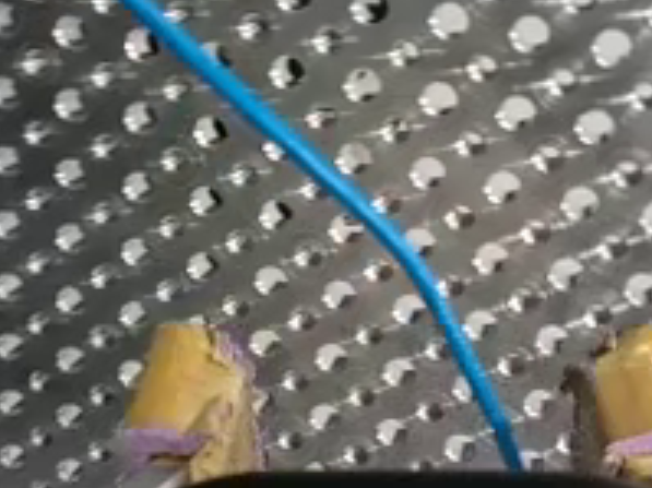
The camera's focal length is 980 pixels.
Q: Quick one: depth of point x=280, y=338? I need it in inches. A rough figure will do. Tell me briefly.
A: The distance between the lens and point x=280, y=338 is 11 in.
Q: Estimate the distance between the camera and point x=135, y=325. I need it in inches. A rough figure will do. Answer in a sentence.
A: The estimated depth of point x=135, y=325 from the camera is 12 in.
Q: Looking at this photo, what's the depth of point x=201, y=165? I need it in inches. A rough figure will do. Tell me briefly.
A: The depth of point x=201, y=165 is 11 in.
Q: How far off is point x=221, y=162 from point x=457, y=34? I need it in inches. A rough figure will do. Tell me briefly.
A: Going straight from point x=457, y=34 to point x=221, y=162 covers 3 in.
Q: What's the depth of point x=457, y=34 in this frame? I need it in inches. A rough figure will do. Answer in a sentence.
A: Seen from the camera, point x=457, y=34 lies at a depth of 9 in.
Q: Would you say point x=384, y=152 sits under 6 in away from the camera?
A: No.
